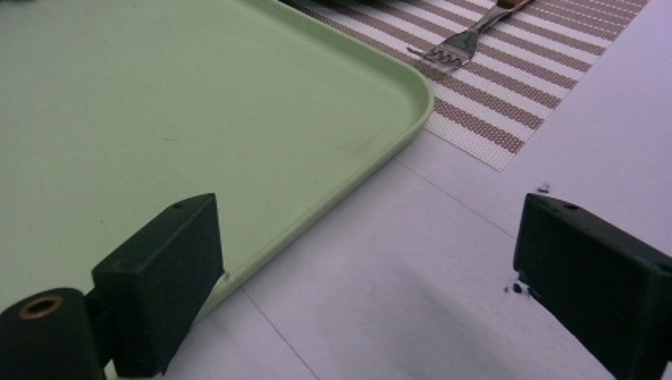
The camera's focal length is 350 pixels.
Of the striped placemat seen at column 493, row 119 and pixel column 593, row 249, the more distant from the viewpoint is the striped placemat seen at column 493, row 119.
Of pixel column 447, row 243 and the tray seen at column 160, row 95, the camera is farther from the tray seen at column 160, row 95.
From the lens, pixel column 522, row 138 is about 0.184 meters away.
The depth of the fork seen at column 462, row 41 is 0.235 meters.
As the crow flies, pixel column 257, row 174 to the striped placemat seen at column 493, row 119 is 0.133 meters.
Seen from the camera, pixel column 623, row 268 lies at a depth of 0.064 meters.
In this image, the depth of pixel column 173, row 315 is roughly 0.072 meters.
